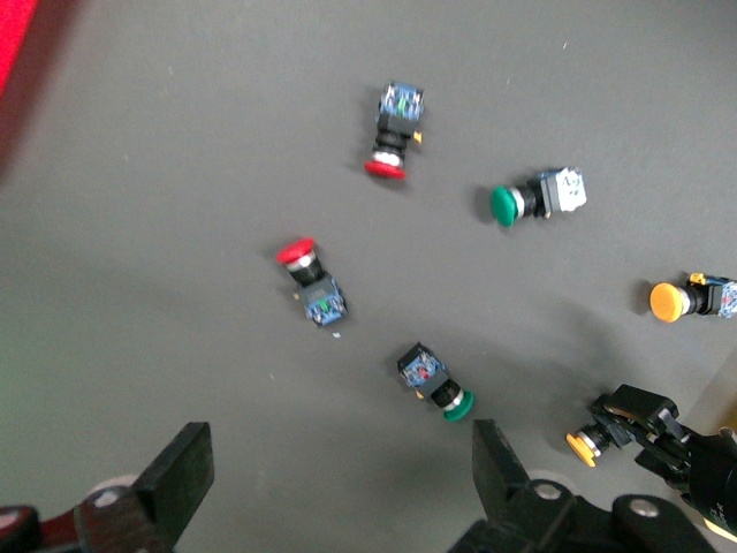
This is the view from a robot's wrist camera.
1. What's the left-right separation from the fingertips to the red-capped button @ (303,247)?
Left 2.0 inches
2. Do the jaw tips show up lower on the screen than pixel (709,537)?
No
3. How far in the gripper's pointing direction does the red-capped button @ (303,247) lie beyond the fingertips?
9.5 inches
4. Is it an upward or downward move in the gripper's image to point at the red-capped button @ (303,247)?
Up
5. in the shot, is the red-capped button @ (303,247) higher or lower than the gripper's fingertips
Higher
